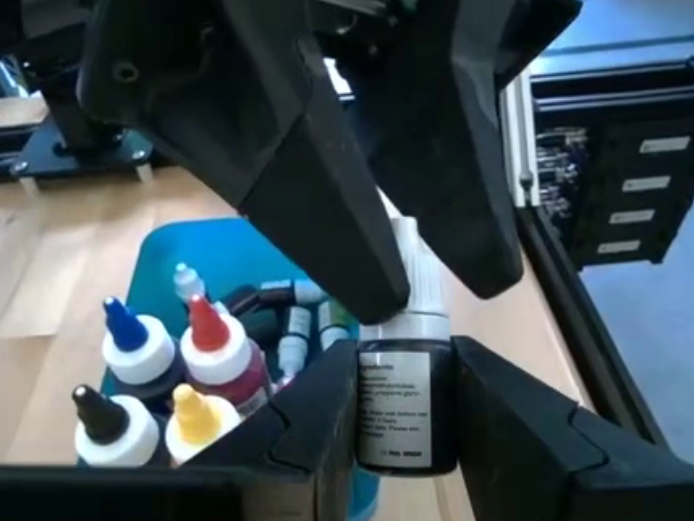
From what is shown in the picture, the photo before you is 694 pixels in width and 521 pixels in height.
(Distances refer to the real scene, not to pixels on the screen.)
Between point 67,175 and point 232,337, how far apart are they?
1.092 feet

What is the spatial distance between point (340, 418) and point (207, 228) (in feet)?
0.881

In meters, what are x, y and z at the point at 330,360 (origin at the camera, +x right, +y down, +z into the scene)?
(-0.003, 0.018, 0.092)

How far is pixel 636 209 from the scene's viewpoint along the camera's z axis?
0.551 metres

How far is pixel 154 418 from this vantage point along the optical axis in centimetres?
20.9

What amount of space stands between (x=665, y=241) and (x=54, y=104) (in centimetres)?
62.7

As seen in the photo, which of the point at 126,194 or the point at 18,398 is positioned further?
the point at 126,194

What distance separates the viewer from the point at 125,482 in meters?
0.035

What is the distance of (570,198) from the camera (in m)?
0.551

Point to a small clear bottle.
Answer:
[400,402]

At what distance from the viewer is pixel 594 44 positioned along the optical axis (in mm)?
2563

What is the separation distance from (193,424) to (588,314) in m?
0.259

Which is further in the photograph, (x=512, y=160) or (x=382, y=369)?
(x=512, y=160)

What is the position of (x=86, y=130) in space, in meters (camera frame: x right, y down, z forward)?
(-0.225, -0.113, 0.449)

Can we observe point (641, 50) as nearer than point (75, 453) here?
No

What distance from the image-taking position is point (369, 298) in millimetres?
105

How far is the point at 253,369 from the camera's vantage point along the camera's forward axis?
0.222 metres

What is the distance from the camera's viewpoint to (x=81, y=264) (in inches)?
15.52
